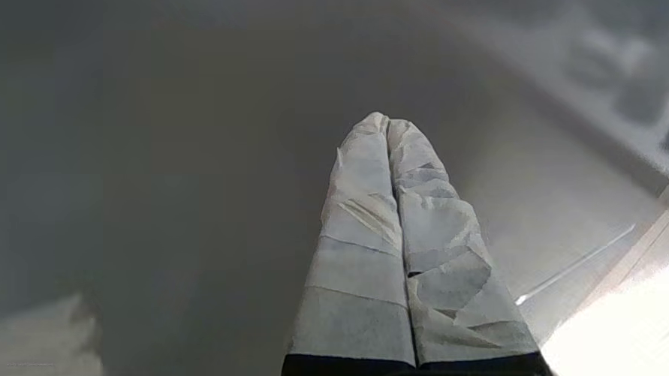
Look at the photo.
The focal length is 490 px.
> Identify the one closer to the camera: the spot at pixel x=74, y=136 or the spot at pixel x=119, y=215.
Pretty sure it's the spot at pixel x=74, y=136.
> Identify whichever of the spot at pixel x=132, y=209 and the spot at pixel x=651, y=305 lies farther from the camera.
I think the spot at pixel x=651, y=305.
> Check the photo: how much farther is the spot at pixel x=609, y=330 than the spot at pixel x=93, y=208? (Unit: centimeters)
Roughly 109.4 centimeters.
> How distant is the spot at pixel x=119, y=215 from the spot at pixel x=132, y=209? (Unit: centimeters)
Looks like 0.5 centimeters.
